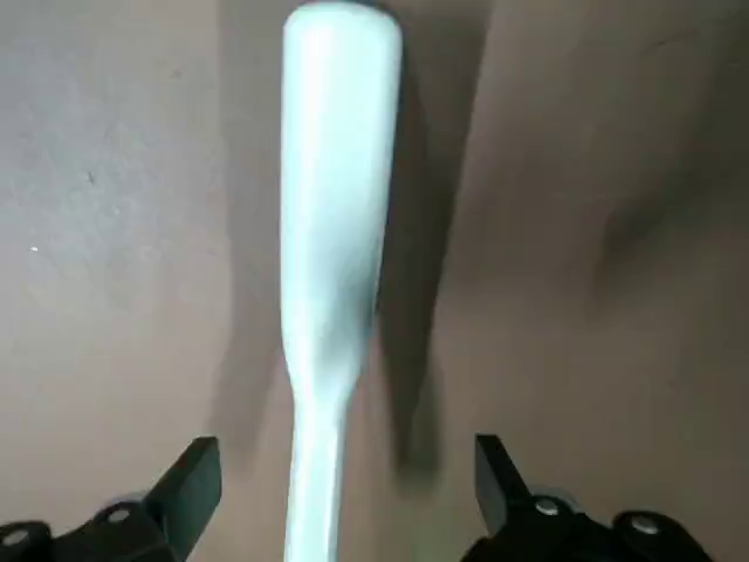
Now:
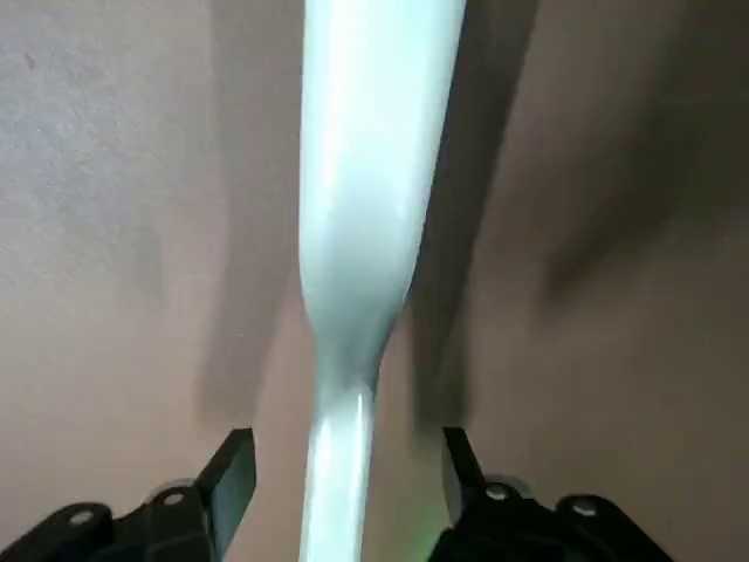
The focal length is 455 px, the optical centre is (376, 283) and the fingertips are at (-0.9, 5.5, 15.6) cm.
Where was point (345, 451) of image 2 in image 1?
[320, 467]
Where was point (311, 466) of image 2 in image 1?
[291, 496]
